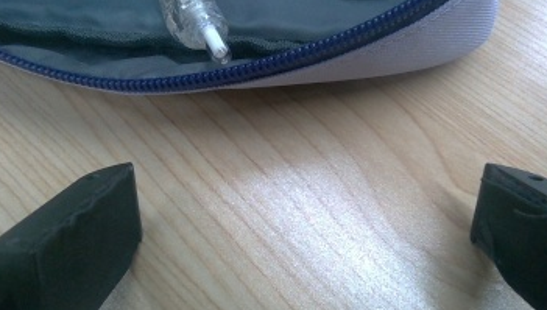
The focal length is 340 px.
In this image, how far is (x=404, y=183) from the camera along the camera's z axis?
10.3 cm

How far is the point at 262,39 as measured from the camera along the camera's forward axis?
111 millimetres

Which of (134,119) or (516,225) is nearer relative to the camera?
(516,225)

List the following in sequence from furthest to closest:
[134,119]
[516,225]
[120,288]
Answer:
[134,119] > [120,288] > [516,225]

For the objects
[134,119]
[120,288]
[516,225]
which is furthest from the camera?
[134,119]

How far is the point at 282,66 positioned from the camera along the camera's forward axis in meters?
0.085

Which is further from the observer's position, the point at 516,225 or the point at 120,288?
the point at 120,288

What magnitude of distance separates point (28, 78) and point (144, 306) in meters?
0.094

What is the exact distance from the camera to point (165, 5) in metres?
0.113

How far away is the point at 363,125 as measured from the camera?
0.368 ft

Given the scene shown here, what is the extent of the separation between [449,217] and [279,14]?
85 millimetres

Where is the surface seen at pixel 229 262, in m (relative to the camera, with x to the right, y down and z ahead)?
(-0.012, 0.030, 0.093)

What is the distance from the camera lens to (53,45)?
0.115 metres

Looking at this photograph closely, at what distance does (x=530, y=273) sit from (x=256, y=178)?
70 millimetres

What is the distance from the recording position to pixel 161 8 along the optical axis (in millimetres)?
119

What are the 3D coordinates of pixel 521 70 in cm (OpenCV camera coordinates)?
(9.0, -3.1, 12.2)

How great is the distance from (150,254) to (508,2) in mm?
166

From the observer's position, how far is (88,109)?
0.116m

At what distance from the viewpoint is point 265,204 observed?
10.1 cm

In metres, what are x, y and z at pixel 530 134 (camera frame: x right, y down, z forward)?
(0.085, -0.007, 0.110)

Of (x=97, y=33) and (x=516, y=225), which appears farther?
(x=97, y=33)

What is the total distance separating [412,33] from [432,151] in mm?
38

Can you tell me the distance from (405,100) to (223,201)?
71mm
